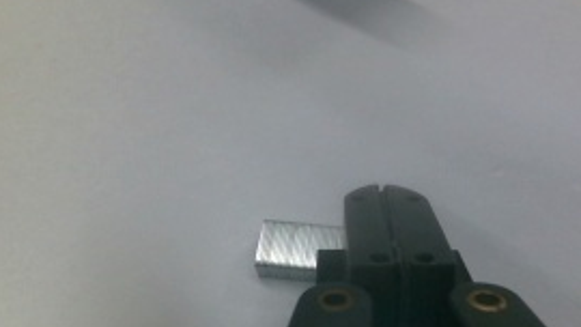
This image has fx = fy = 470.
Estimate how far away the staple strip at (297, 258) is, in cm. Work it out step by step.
Real size ≈ 1.6 cm
Opposite edges: (296, 281), (301, 223)
Apparent size = √((301 − 296)² + (281 − 223)²) = 58 px
Distance = focal length × real size ÷ apparent size = 470 × 1.6 ÷ 58 = 13.0 cm
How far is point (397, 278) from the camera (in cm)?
7.7
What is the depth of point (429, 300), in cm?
7.7
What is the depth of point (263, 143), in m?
0.143
